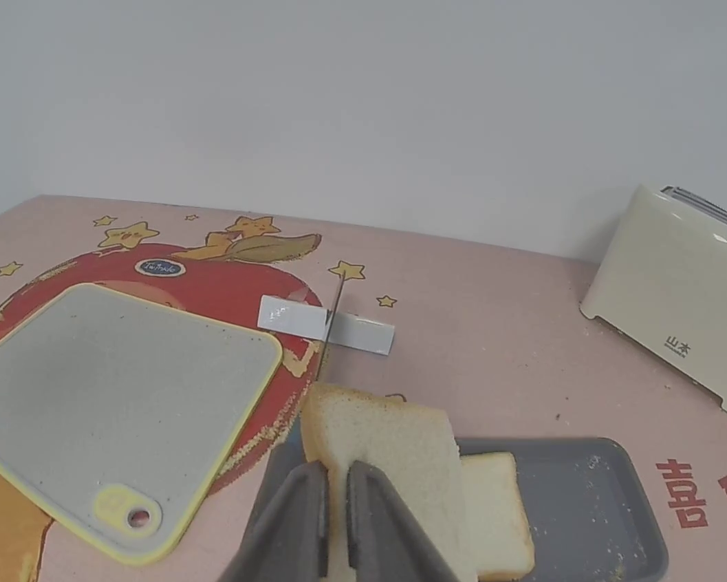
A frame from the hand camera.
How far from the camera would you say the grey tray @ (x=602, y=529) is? The camera is 7.0 inches from the grey tray @ (x=602, y=529).
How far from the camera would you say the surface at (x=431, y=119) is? The camera is 16.7 inches from the surface at (x=431, y=119).
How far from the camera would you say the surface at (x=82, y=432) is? The camera is 7.6 inches from the surface at (x=82, y=432).
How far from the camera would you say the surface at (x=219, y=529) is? The camera is 6.5 inches from the surface at (x=219, y=529).
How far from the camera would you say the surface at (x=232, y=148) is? The camera is 18.3 inches from the surface at (x=232, y=148).
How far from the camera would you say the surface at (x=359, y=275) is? The camera is 15.7 inches from the surface at (x=359, y=275).
